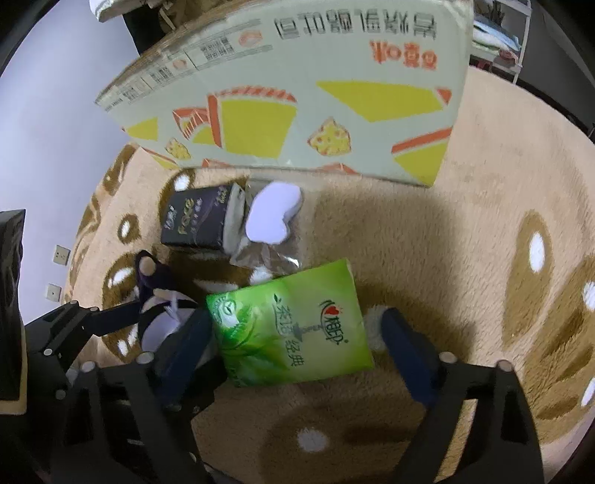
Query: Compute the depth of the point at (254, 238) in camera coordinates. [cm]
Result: Roughly 13.6 centimetres.
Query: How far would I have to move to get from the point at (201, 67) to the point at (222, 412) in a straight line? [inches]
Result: Looks like 8.0 inches.
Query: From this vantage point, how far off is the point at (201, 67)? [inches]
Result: It's roughly 3.0 inches from the lens.
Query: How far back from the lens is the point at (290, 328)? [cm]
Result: It's 9.7 centimetres away.
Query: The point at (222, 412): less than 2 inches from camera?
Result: no
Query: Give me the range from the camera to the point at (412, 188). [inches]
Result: Approximately 5.0 inches.
